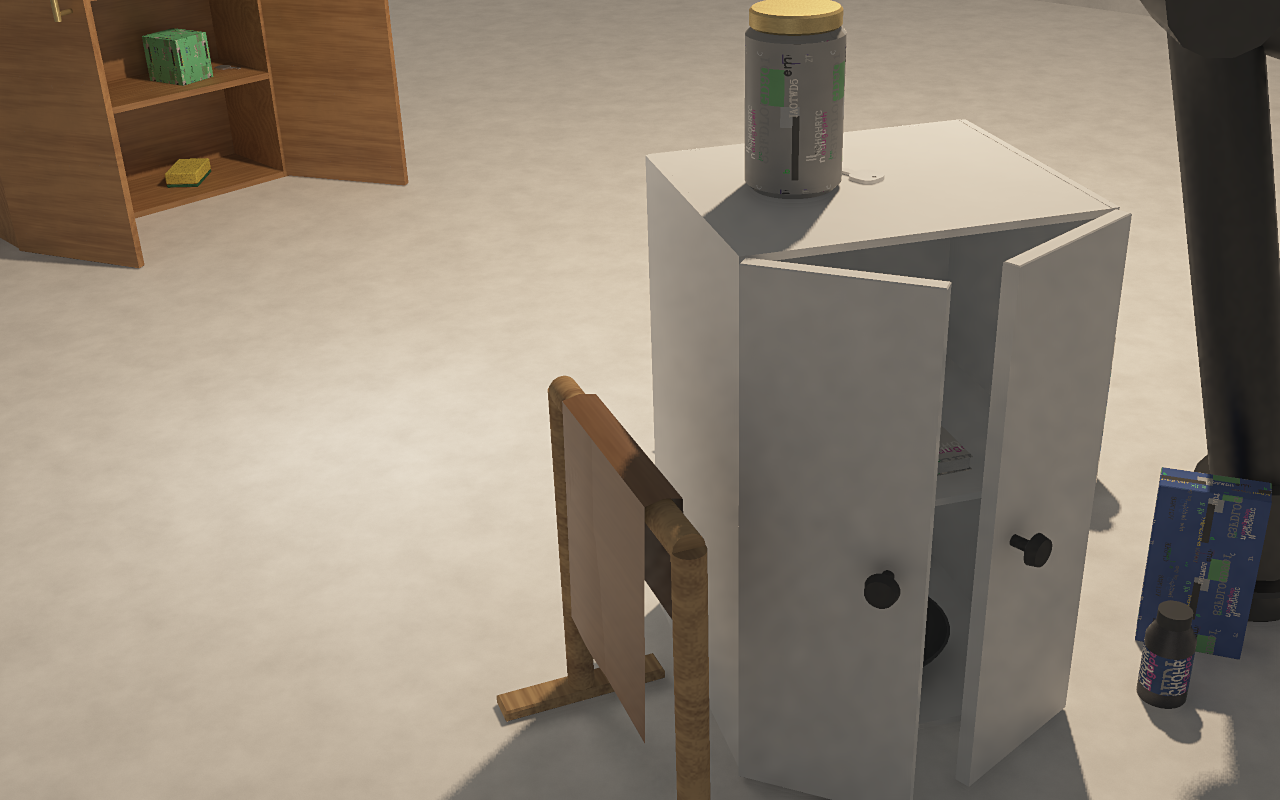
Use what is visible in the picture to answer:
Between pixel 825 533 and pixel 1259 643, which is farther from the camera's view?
pixel 1259 643

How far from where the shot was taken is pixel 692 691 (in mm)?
1007

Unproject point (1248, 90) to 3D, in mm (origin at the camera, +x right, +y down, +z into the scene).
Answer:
(518, -264, 1193)

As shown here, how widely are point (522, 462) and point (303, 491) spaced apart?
26.7 centimetres

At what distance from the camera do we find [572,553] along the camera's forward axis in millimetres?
1199

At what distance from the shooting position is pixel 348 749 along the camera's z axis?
1.28 meters

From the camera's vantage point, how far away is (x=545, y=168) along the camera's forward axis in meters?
2.79

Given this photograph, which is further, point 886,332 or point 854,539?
point 854,539

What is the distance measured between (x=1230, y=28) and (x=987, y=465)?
0.43m

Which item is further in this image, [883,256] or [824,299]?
[883,256]

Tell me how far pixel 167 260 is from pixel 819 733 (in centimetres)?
164.8

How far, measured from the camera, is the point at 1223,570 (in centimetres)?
131.6

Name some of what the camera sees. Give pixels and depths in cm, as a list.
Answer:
- box (1206,554): 131.5 cm
- jar (794,97): 108.4 cm

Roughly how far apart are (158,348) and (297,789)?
1031 millimetres

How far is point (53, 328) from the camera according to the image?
7.083ft

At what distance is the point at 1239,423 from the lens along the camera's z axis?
1.34 meters

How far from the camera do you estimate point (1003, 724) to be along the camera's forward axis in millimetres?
1213

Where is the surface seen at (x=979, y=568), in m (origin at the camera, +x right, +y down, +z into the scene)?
(0.269, 0.134, 1.111)
